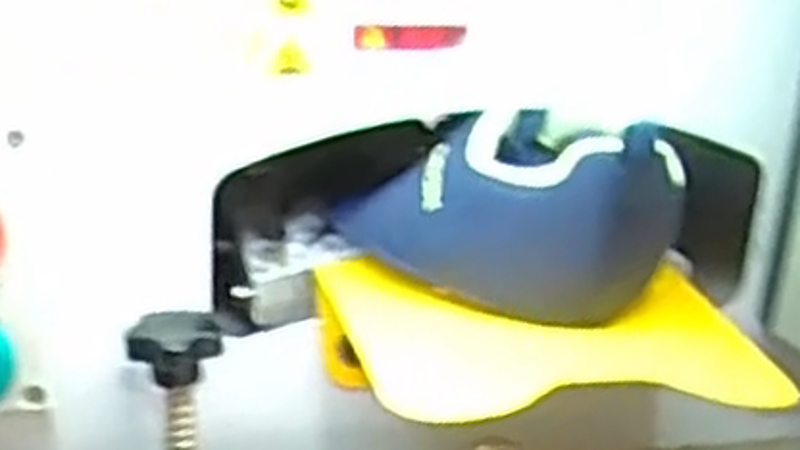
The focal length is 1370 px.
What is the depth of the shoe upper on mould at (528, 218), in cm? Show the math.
Endpoints: (335, 211), (670, 250)
Real span ≈ 12.8 cm
Span in pixels = √((670 − 335)² + (250 − 211)²) = 337 px
Depth = focal length × real span / span in pixels = 1370 × 12.8 / 337 = 52.0 cm
